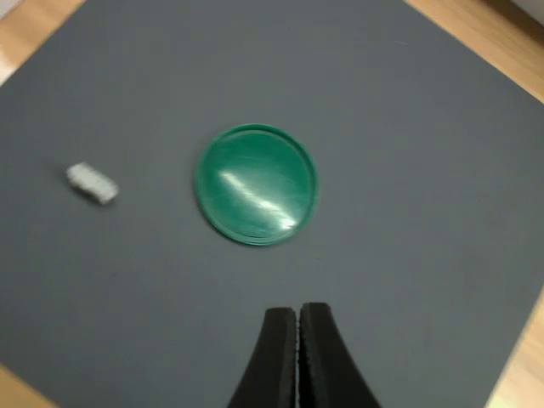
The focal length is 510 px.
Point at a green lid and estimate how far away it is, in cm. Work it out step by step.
Pixel: (256, 184)
Edges: (212, 140), (300, 228)
Size in the image = sqrt((300 - 212)^2 + (228 - 140)^2) = 124 px
Real size: about 8.9 cm
Distance = focal length * real size / size in the image = 510 * 8.9 / 124 = 36.6 cm
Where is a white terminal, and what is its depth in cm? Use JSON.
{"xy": [90, 182], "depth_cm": 33.8}
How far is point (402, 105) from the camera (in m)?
0.409
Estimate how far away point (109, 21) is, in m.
0.384
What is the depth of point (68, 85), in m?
0.366
